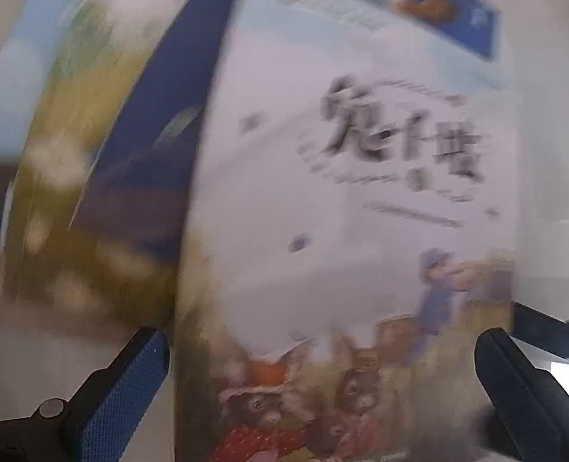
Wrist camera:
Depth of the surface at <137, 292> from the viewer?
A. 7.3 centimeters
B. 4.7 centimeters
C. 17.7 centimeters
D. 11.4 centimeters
D. 11.4 centimeters

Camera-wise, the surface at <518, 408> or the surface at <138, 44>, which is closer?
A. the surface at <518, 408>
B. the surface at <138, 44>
A. the surface at <518, 408>

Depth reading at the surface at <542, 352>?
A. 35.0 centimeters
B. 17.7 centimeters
B. 17.7 centimeters

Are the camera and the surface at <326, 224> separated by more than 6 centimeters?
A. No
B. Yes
B. Yes

